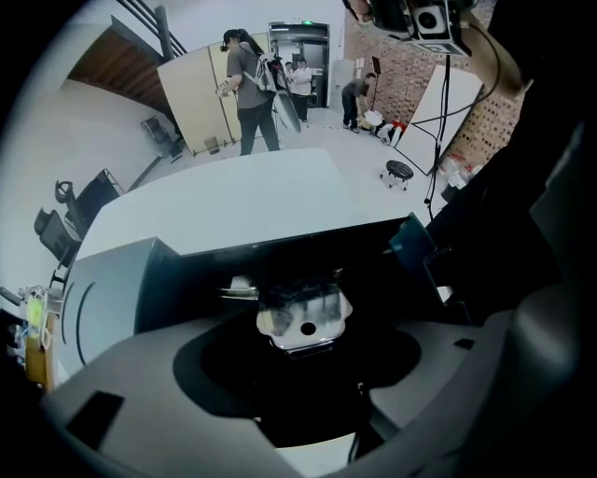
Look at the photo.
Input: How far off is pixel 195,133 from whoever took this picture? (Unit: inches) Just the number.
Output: 95.4
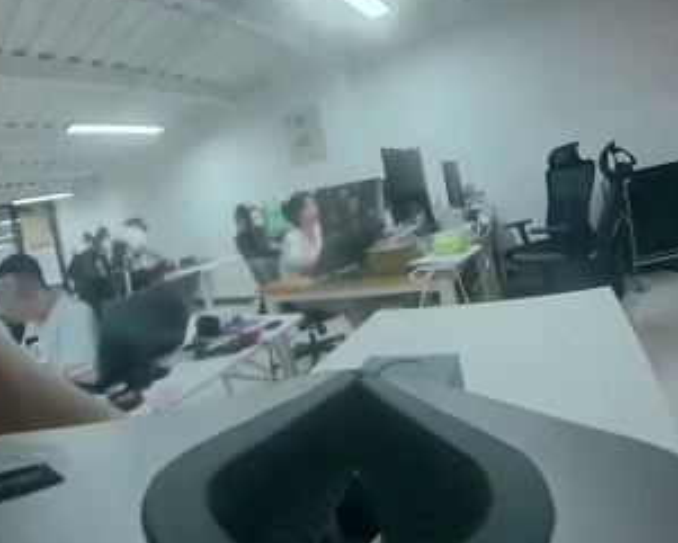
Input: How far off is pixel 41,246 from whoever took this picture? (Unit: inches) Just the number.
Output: 214.7
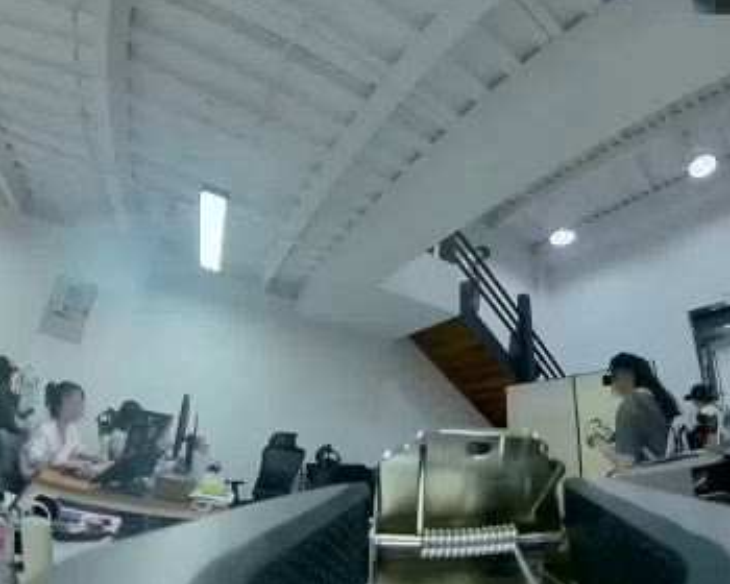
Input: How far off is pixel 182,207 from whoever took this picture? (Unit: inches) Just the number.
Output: 147.6
